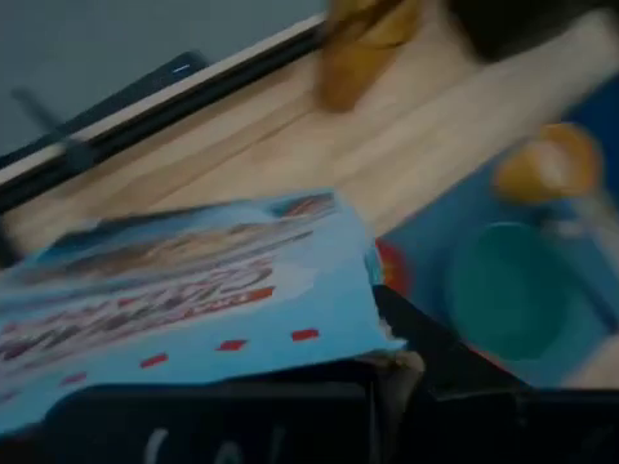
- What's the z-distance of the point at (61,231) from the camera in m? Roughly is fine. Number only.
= 0.43
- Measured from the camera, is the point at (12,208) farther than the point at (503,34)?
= No.
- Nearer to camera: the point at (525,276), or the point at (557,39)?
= point at (525,276)
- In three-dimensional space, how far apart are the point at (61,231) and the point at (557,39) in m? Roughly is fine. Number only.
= 0.70
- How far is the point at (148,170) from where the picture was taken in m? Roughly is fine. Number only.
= 0.46
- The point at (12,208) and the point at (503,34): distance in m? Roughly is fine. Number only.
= 0.59
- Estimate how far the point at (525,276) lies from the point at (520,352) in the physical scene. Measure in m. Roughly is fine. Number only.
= 0.09
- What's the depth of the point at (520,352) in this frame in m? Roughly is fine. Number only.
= 0.44
